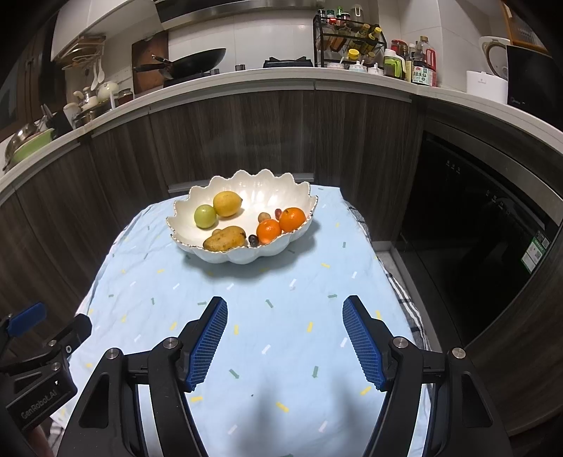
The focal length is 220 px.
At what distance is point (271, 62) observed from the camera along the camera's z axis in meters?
0.648

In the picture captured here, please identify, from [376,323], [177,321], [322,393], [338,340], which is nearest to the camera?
[376,323]

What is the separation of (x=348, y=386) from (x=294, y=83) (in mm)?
748

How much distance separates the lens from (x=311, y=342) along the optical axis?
24.7 cm

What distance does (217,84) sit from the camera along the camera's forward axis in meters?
0.521

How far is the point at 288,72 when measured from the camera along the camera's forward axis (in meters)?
0.509

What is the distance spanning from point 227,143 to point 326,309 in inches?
25.12

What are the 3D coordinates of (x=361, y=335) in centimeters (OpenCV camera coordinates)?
(3.4, 4.2, 8.7)

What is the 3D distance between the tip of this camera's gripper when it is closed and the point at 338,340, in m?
0.159

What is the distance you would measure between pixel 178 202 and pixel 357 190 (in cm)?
65.2

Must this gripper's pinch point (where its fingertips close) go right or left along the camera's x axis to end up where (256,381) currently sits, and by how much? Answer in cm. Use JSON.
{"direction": "left", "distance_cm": 3.4}

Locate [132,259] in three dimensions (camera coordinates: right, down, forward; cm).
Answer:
(-31.3, 3.5, 36.6)

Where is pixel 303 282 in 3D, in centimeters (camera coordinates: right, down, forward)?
(2.8, 6.1, 32.3)

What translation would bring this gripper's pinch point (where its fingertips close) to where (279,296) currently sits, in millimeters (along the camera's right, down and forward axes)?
(-9, 42, 178)

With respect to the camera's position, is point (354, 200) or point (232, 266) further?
point (354, 200)

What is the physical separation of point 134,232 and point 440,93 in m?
0.934

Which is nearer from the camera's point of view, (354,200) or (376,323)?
(376,323)

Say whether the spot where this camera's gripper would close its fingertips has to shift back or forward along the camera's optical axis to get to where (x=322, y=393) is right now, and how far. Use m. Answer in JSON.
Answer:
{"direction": "forward", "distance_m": 0.065}

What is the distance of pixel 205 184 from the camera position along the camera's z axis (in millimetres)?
773

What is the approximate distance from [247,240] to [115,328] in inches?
11.23

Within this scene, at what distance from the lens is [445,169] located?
0.514 metres

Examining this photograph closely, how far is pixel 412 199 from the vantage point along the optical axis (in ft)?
2.452

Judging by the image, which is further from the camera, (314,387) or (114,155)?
(114,155)

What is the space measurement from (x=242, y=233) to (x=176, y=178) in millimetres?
569

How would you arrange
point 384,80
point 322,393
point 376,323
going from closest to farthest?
1. point 376,323
2. point 322,393
3. point 384,80

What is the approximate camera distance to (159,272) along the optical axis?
344 mm

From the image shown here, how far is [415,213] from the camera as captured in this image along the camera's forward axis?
0.736m
